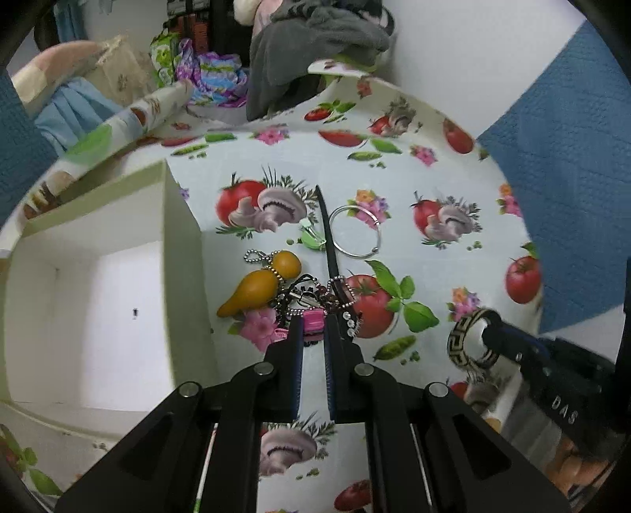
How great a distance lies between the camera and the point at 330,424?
19.0cm

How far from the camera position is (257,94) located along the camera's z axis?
2.187 ft

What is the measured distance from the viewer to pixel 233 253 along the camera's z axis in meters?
0.231

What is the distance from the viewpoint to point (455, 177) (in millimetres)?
325

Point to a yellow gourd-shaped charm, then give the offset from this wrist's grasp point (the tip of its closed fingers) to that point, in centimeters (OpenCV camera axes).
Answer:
(258,286), offset (-4.5, -1.3, 6.7)

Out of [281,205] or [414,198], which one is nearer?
[281,205]

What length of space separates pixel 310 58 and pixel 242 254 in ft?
1.691

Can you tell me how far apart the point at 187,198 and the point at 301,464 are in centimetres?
30.9

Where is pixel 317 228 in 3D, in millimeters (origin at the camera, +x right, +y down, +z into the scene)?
(5, -35, 260)

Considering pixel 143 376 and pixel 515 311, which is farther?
pixel 515 311

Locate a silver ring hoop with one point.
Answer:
(356, 233)

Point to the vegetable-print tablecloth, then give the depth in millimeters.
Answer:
(434,190), 319 millimeters

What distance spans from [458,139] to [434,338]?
12.06 inches

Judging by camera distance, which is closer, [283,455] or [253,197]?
[283,455]

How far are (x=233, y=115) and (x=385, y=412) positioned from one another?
1.125 meters

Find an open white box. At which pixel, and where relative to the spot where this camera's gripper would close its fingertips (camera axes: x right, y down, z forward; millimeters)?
(106, 284), offset (-229, -8, 65)

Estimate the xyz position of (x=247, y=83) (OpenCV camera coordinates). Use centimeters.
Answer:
(-31.0, -84.2, 89.4)

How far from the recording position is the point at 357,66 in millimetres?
467

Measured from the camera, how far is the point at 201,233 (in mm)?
234

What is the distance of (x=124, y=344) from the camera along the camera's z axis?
0.178 metres

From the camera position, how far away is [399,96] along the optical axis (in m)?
0.362

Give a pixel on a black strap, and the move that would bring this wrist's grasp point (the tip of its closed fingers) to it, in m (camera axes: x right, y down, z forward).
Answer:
[329,233], offset (0.018, -0.064, 0.125)
